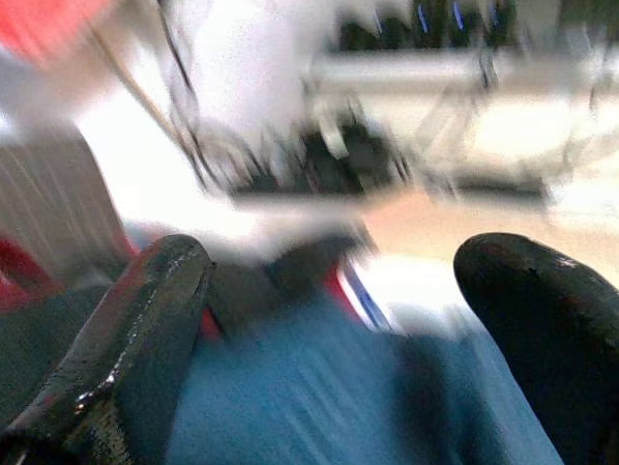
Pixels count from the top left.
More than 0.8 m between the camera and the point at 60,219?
nope
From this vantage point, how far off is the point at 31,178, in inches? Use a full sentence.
The range from the camera to the point at 31,178 is 15.8 in.
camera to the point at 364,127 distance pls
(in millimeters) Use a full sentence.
The camera sees the point at 364,127 at a depth of 733 mm.
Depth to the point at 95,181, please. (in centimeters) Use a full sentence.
The point at 95,181 appears at a camera distance of 44.8 cm.
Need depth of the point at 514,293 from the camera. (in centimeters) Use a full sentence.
The point at 514,293 is at a depth of 8.3 cm.
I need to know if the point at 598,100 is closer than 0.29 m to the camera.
nope
